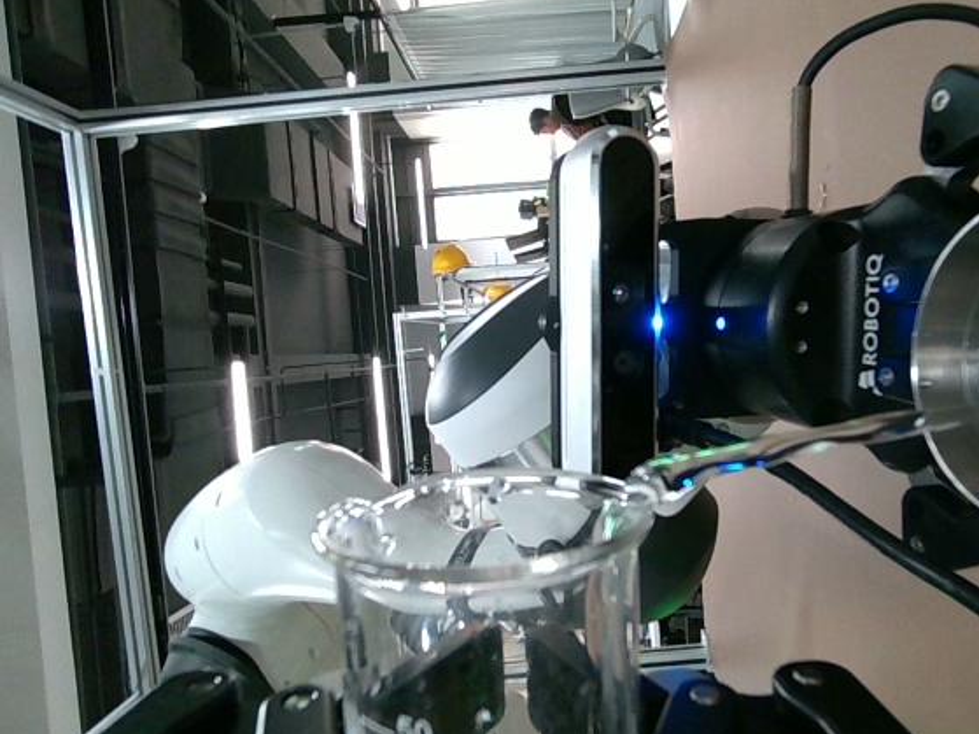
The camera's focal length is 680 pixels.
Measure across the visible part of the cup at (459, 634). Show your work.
Real size: about 4.4 cm
Endpoints: (344, 634), (638, 634)
Apparent size = 638 - 344 = 294 px
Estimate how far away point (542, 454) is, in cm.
32.0
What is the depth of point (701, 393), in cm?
26.5
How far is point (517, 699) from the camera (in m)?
0.10
